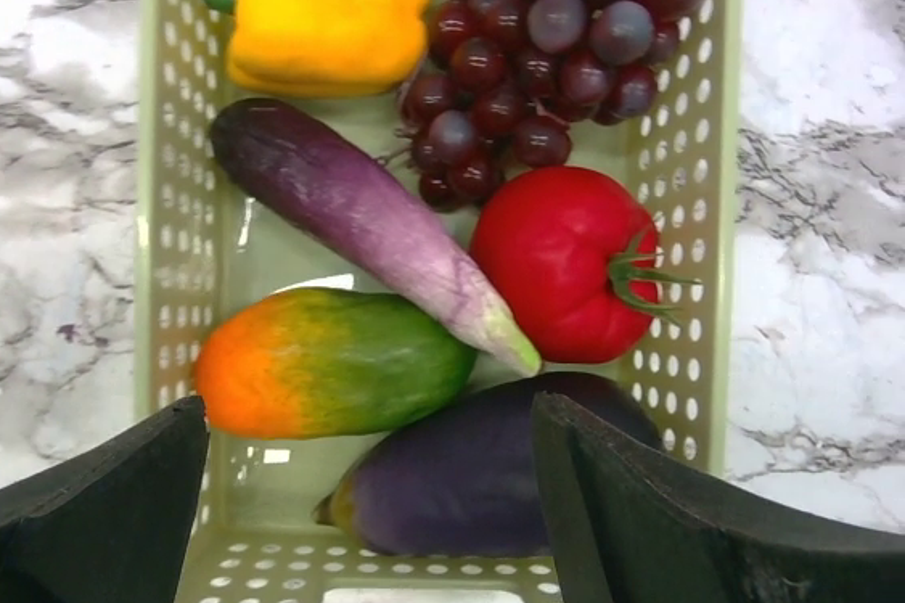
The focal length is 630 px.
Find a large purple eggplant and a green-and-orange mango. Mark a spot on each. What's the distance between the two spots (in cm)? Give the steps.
Large purple eggplant: at (446, 486), depth ≈ 25.1 cm
Green-and-orange mango: at (314, 360), depth ≈ 24.6 cm
Gap in the image plane ≈ 7.2 cm
Depth gap = 25.1 - 24.6 = 0.5 cm
Distance = sqrt(gap in the image plane^2 + depth gap^2) = sqrt(7.2^2 + 0.5^2) = 7.2 cm
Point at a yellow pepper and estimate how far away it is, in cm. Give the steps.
Pixel: (331, 10)
Edges: (237, 18), (421, 18)
Size in pixels = 421 - 237 = 184 px
True size ≈ 7.3 cm
Distance from the camera = focal length * true size / size in pixels = 630 * 7.3 / 184 = 25.0 cm
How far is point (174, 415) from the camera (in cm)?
13.1
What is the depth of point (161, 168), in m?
0.225
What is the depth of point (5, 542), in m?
0.073
